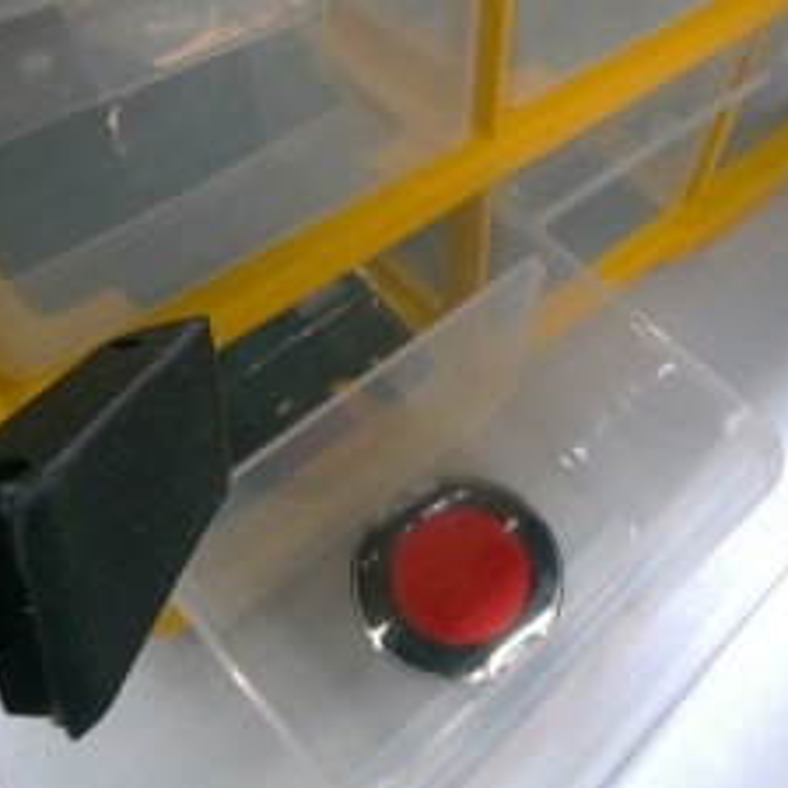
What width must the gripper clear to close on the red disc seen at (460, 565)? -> 3.8 centimetres
